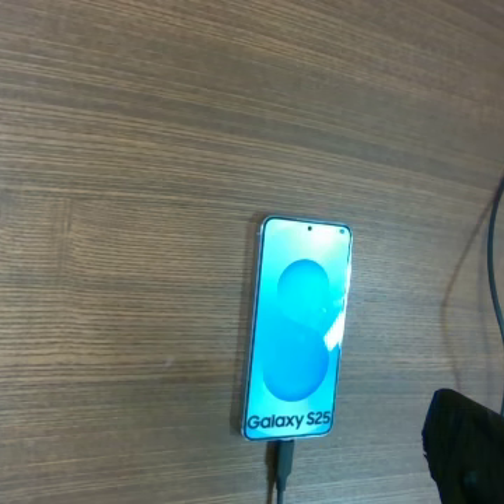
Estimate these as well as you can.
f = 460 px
**How long is the phone @ (301, 289) from one end to the other?
A. 51.6 centimeters
B. 96.9 centimeters
C. 14.6 centimeters
D. 27.4 centimeters**
C. 14.6 centimeters

